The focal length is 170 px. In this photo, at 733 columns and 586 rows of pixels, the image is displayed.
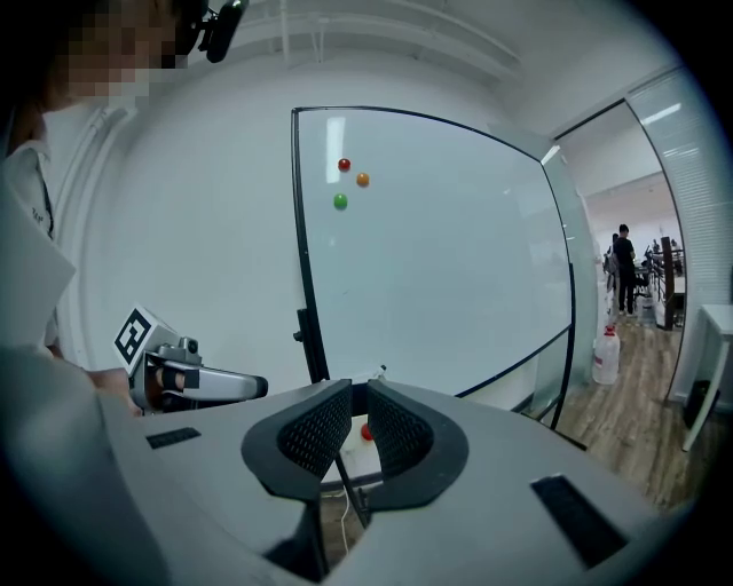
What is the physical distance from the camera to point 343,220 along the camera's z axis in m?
0.362

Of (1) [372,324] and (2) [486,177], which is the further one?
(2) [486,177]

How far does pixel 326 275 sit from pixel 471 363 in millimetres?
455

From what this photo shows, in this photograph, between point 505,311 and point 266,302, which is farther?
point 505,311

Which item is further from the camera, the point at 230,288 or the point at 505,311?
the point at 505,311

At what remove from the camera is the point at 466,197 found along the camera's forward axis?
0.428 m

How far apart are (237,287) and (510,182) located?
943 millimetres

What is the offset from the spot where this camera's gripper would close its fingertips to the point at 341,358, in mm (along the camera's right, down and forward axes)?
(-44, 87, 255)

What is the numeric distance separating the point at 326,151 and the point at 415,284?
396 millimetres

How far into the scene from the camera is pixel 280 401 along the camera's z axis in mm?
70

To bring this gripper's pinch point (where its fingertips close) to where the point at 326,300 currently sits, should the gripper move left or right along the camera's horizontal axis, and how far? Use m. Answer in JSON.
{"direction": "left", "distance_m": 0.073}

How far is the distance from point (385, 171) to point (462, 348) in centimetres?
50.6

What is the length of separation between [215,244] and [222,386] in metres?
0.343

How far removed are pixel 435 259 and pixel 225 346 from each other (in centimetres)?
54.0

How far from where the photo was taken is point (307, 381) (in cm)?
35.2

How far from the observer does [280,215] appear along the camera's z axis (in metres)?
0.339

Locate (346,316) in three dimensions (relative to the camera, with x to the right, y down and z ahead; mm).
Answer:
(-40, 47, 364)

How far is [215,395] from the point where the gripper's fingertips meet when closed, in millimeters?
147

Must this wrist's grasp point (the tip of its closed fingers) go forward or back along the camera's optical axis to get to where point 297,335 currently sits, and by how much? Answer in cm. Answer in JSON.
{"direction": "forward", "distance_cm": 23.3}

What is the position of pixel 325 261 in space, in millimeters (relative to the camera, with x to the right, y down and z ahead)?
(-83, -70, 356)

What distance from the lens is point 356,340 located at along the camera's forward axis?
1.206 ft

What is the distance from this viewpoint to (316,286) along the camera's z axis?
13.88 inches

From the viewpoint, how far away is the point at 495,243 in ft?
1.464

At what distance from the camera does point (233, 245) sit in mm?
322

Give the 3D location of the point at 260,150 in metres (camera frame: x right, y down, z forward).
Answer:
(-0.268, -0.370, 0.325)
